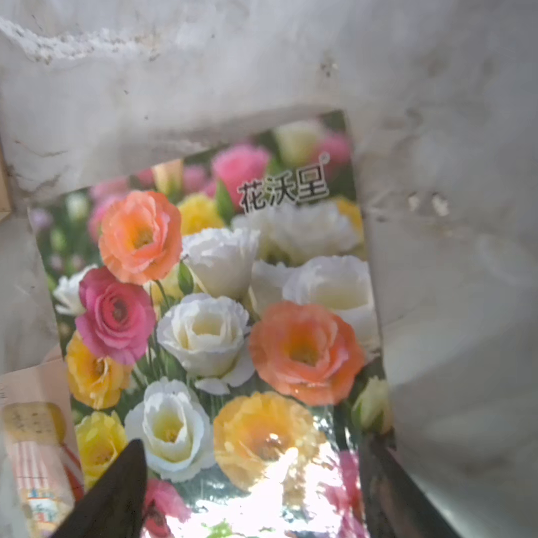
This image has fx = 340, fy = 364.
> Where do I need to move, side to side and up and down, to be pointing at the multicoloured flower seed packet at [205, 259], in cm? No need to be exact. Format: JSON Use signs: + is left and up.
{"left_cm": 2, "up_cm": 4}
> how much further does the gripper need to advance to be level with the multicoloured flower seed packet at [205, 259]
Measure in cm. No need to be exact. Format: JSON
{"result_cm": 3}
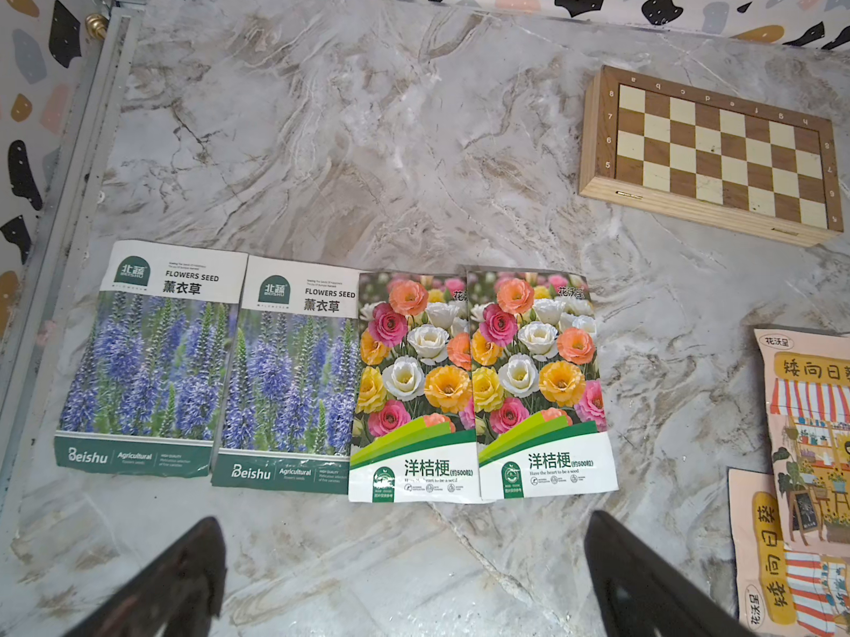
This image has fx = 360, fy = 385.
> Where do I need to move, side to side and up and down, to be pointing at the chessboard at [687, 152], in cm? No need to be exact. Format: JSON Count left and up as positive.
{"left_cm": -27, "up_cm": 7}
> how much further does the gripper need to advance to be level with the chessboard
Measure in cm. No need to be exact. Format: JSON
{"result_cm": 31}
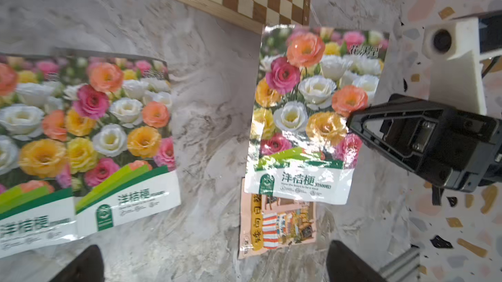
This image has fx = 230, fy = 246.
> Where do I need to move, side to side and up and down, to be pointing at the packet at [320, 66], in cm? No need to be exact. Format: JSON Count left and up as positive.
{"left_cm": -10, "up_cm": 3}
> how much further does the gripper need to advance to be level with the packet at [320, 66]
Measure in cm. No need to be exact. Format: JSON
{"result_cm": 16}
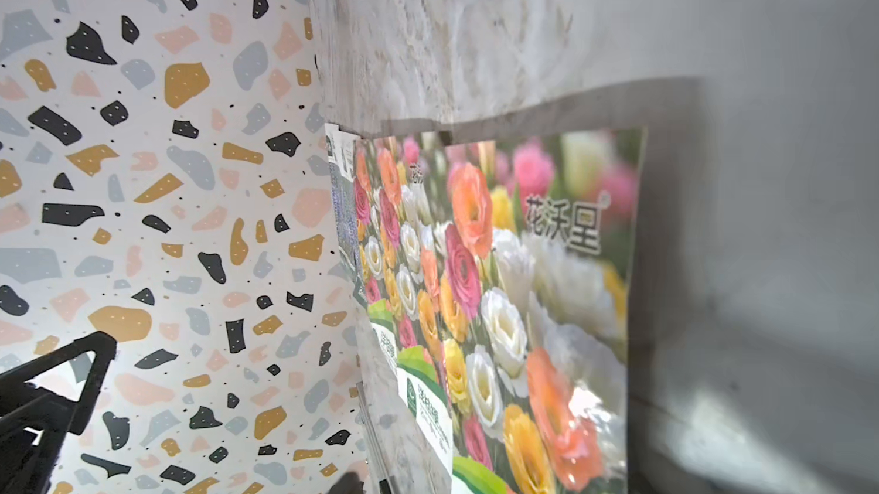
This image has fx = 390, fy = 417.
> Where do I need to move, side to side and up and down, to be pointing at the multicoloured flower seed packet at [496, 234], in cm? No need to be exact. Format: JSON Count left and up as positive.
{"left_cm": 0, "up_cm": 4}
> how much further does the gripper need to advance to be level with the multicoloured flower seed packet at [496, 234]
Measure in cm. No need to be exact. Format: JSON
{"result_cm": 5}
